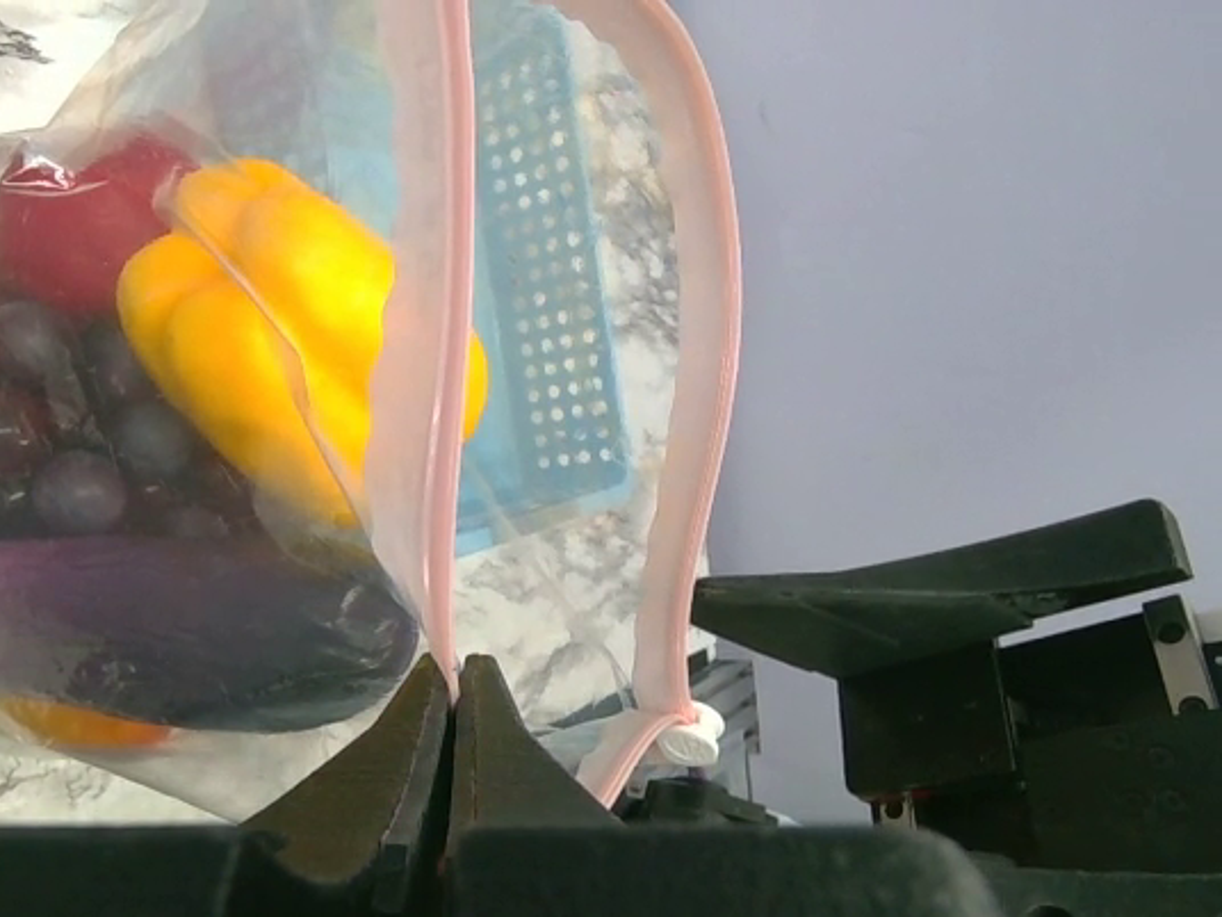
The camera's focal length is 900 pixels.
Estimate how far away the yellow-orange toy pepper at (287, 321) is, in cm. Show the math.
Physical size ≈ 5.8 cm
Endpoints: (209, 439), (356, 219)
Apparent size = √((356 − 209)² + (439 − 219)²) = 265 px
Distance = focal length × physical size ÷ apparent size = 900 × 5.8 ÷ 265 = 19.7 cm
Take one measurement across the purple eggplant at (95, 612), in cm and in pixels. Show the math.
Physical size ≈ 4.0 cm
Endpoints: (95, 539), (95, 708)
Apparent size = 708 − 539 = 169 px
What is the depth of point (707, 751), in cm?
21.3
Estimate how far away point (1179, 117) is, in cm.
60.5
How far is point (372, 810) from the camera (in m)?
0.082
